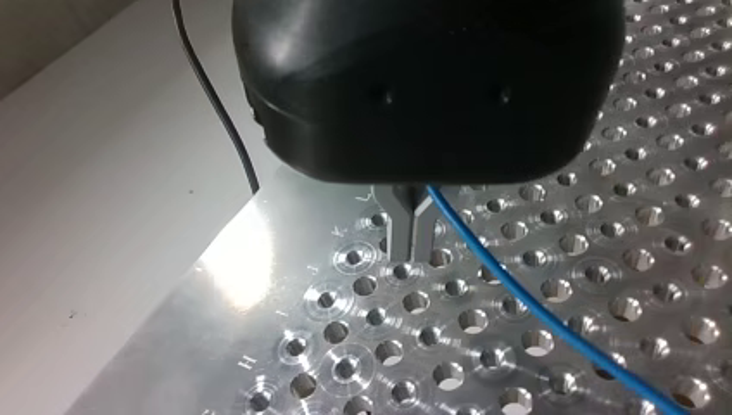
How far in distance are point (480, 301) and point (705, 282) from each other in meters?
0.067

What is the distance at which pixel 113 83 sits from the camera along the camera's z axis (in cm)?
182.0

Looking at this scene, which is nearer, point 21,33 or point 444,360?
point 444,360

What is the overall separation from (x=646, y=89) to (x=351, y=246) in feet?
0.470

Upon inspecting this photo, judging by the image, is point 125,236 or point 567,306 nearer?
point 567,306

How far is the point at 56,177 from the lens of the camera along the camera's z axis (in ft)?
4.928

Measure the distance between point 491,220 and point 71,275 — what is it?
49.59 inches

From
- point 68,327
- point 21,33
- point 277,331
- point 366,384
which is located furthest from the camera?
point 21,33

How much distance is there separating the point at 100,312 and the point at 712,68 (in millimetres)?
1170

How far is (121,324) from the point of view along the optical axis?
107.8cm

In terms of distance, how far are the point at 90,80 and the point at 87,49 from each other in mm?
281

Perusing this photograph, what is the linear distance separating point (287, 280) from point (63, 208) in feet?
4.704

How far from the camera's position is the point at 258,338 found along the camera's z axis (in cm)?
18.0

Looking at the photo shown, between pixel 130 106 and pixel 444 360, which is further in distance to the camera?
pixel 130 106

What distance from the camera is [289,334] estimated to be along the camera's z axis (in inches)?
7.05

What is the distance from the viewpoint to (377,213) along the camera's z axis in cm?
20.9

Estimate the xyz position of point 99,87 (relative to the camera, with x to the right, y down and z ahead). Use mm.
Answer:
(-943, -472, 1822)

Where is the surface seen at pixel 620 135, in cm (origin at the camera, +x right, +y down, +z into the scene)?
(9.9, -3.5, 21.0)

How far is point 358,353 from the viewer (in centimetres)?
16.9

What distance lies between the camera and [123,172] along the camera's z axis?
145.2 centimetres

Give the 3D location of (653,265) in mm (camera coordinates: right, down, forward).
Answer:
(90, 13, 168)

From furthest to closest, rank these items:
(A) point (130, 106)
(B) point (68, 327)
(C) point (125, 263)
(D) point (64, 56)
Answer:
1. (D) point (64, 56)
2. (A) point (130, 106)
3. (C) point (125, 263)
4. (B) point (68, 327)

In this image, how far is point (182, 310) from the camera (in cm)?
19.6
